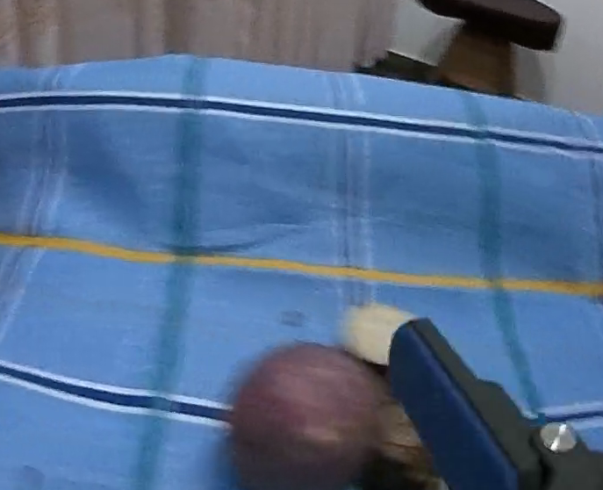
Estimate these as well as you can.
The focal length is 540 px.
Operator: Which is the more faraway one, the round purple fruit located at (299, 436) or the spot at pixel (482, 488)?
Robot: The round purple fruit located at (299, 436).
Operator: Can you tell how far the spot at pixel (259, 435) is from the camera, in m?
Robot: 0.150m.
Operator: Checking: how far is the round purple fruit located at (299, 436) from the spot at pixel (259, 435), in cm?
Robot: 1.3cm.
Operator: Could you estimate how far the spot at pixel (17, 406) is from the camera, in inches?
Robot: 6.6in.
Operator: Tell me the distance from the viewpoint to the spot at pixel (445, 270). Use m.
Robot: 0.262m.
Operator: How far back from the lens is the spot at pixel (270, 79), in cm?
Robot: 27.7cm.
